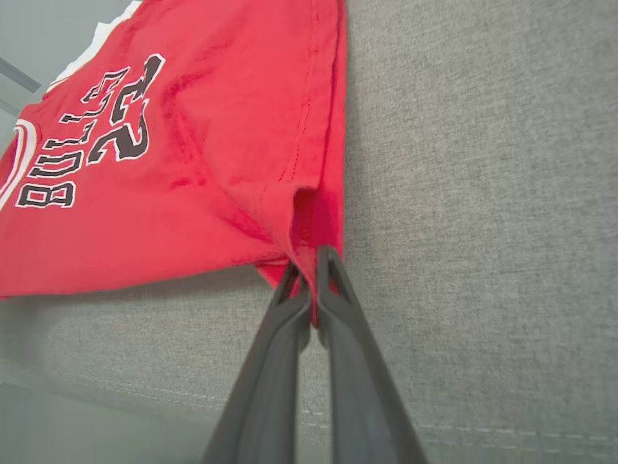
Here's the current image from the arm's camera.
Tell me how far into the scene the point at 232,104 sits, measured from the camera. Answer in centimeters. 16.3
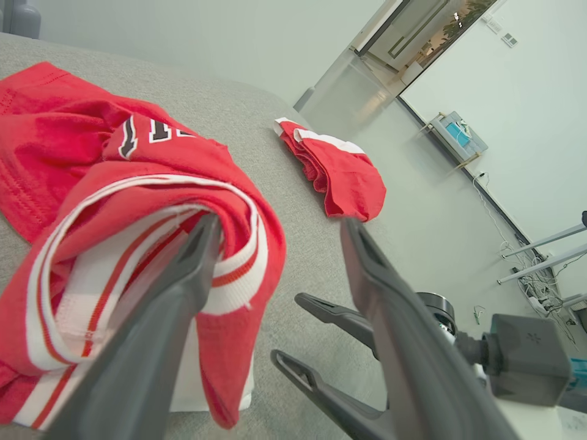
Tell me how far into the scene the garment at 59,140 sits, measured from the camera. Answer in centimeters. 17.4
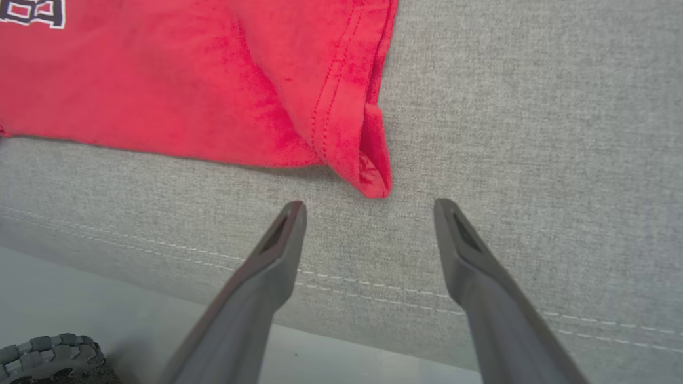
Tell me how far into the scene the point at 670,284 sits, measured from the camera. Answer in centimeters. 9.8
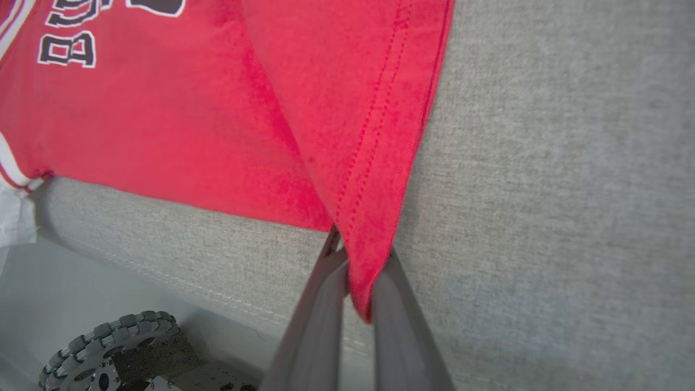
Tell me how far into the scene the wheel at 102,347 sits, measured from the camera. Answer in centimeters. 36.5
